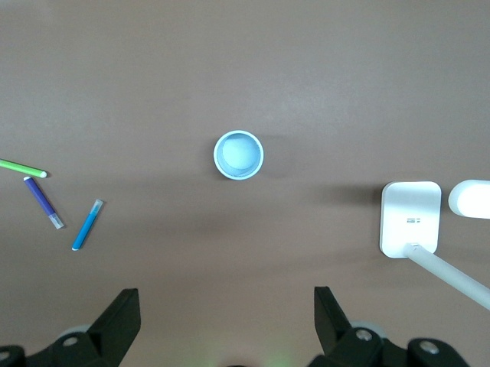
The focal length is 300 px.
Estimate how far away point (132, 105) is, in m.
0.621
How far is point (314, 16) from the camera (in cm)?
58.2
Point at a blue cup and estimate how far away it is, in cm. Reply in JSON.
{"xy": [239, 151], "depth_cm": 62.2}
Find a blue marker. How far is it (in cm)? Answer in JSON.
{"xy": [29, 181], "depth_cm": 64.5}
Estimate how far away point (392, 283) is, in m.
0.669
